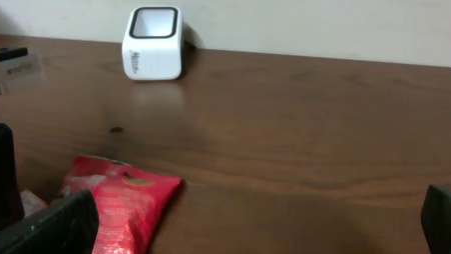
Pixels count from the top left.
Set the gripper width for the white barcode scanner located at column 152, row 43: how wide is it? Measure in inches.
3.4 in

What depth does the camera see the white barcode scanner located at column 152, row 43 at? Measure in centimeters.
47.8 cm

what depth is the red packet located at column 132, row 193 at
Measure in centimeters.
26.8 cm

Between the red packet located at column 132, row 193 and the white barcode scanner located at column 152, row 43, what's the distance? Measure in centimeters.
26.9 cm

